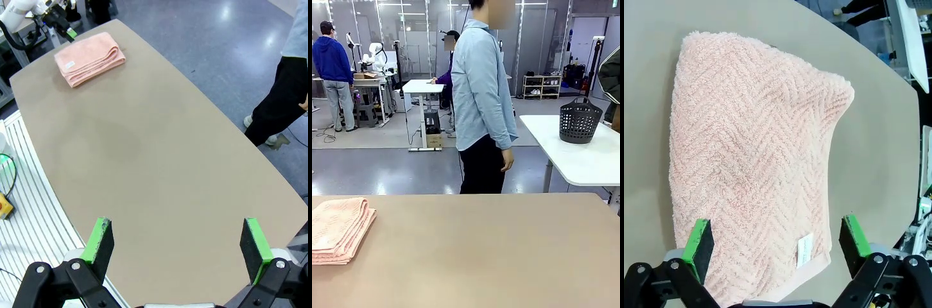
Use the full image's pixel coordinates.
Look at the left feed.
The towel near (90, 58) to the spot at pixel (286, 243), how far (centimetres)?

96.0 cm

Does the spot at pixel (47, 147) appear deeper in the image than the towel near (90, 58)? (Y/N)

N

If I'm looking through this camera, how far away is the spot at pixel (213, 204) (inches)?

24.8 in

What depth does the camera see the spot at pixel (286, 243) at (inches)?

22.3 in

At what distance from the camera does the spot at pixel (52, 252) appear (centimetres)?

72.6 cm

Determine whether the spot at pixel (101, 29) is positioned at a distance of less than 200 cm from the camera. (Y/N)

Y

